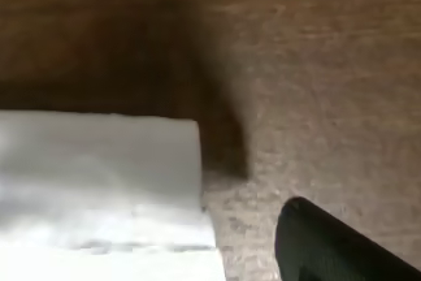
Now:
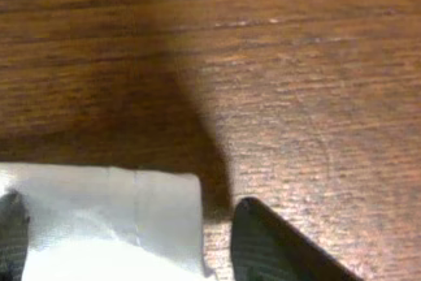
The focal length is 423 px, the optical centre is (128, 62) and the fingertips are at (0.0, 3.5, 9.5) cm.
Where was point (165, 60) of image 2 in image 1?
[167, 9]
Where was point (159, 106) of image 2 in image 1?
[161, 53]
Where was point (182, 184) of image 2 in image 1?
[182, 130]
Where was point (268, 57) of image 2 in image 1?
[265, 8]
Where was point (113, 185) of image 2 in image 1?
[114, 133]
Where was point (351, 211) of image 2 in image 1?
[339, 157]
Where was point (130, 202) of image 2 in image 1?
[130, 150]
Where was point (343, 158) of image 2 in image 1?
[333, 106]
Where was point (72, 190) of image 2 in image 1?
[72, 139]
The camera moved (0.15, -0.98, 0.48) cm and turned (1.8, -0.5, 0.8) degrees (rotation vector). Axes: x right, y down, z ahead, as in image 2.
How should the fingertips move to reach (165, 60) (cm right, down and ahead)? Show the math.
Match in image 1: (167, 9)
Lens distortion: small
Without the rotation = (167, 9) rotated by (-1.8, 0.5, -0.8) degrees = (170, 22)
Parallax in y = 22 − 60 = -38 px
Pixels from centre = 22 − 62 = -40 px
Depth = (focal length × move down − pixels from centre × move ahead) ÷ parallax = (423 × (-0.98) − (-40) × 0.48) ÷ (-38) = (-414.54 − (-19.2)) ÷ (-38) = -395.34 ÷ (-38) = 10.4 cm
Right of the camera = (x − centre x) × depth ÷ focal length = (165 − 128) × 10.4 ÷ 423 = 0.9 cm
Down from the camera = (y − centre y) × depth ÷ focal length = (60 − 62) × 10.4 ÷ 423 = 0.0 cm
From the fingertips = (right, down, depth) − fingertips = (0.9, 0.0, 10.4) − (0.0, 3.5, 9.5) = (0.9, -3.5, 0.9) cm
Would closing now pinch that exact spot? no
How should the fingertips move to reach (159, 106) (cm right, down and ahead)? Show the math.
Match in image 1: (161, 53)
Lens distortion: small
Without the rotation = (161, 53) rotated by (-1.8, 0.5, -0.8) degrees = (165, 66)
Parallax in y = 66 − 106 = -40 px
Pixels from centre = 66 − 62 = 4 px
Depth = (focal length × move down − pixels from centre × move ahead) ÷ parallax = (423 × (-0.98) − 4 × 0.48) ÷ (-40) = (-414.54 − 1.92) ÷ (-40) = -416.46 ÷ (-40) = 10.4 cm
Right of the camera = (x − centre x) × depth ÷ focal length = (159 − 128) × 10.4 ÷ 423 = 0.8 cm
Down from the camera = (y − centre y) × depth ÷ focal length = (106 − 62) × 10.4 ÷ 423 = 1.1 cm
From the fingertips = (right, down, depth) − fingertips = (0.8, 1.1, 10.4) − (0.0, 3.5, 9.5) = (0.8, -2.4, 0.9) cm
Would closing now pinch that exact spot? no
